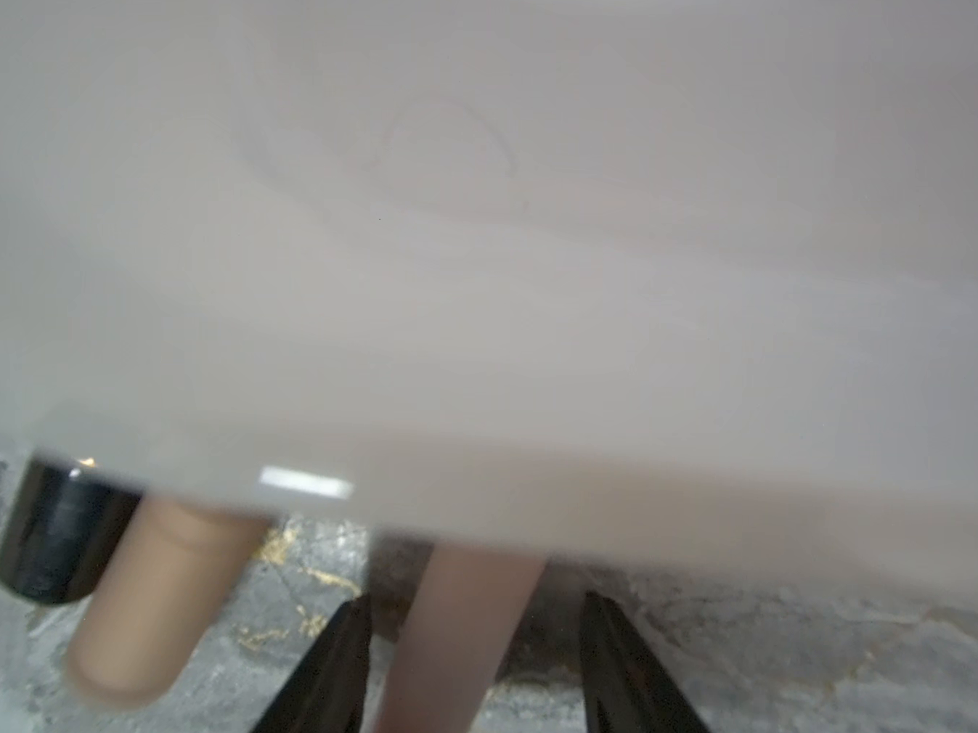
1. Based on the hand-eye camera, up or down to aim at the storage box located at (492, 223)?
Up.
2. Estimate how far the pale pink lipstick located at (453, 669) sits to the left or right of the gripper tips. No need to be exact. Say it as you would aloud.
Left one centimetre.
